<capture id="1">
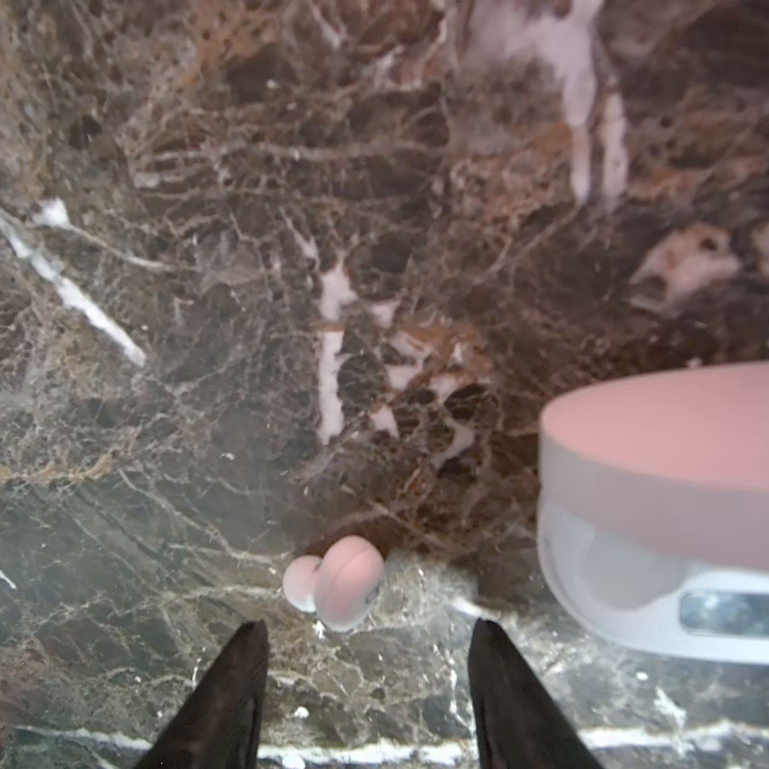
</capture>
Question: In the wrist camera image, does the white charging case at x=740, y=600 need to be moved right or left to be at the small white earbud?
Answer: Left.

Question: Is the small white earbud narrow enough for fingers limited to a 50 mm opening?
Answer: Yes.

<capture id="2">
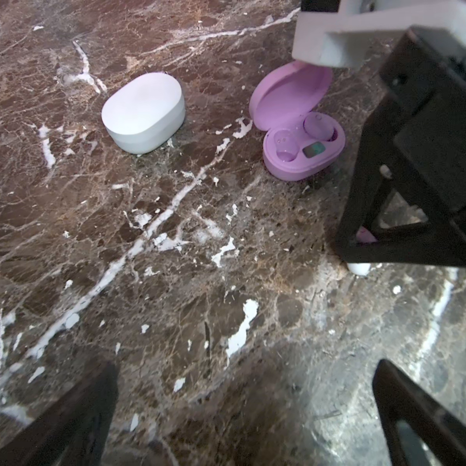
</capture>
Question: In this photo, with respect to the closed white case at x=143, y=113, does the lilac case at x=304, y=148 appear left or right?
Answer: Right.

